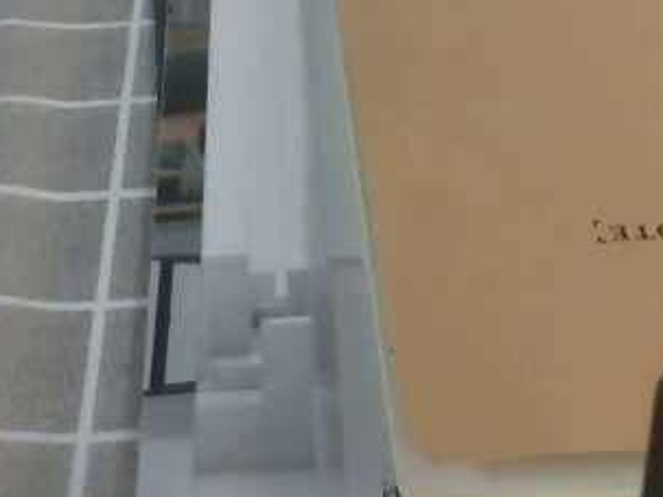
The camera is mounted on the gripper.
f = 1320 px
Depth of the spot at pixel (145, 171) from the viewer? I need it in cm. The depth is 35.6cm.
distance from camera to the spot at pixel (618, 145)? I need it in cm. About 30.5cm from the camera.
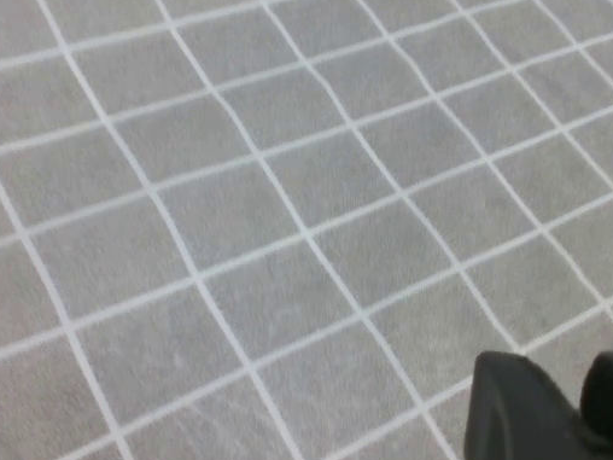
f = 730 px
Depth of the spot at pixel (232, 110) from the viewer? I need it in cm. The depth is 31.1cm.
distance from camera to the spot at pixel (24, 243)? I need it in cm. About 25.8cm from the camera.
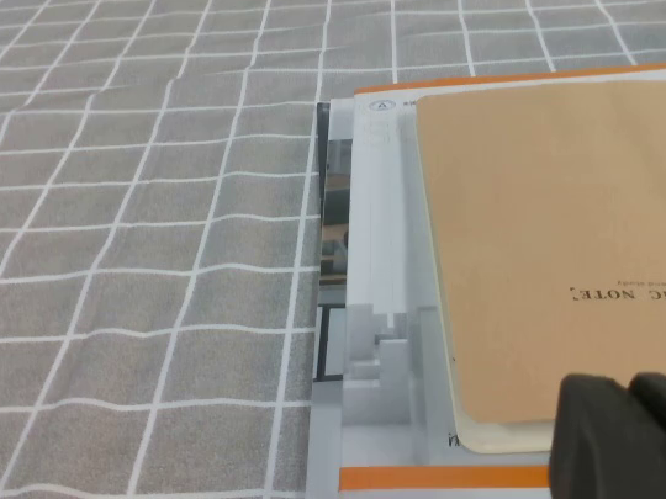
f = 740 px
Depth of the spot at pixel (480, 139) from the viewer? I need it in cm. The depth is 36.3cm.
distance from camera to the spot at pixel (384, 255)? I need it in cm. About 32.9cm from the camera.
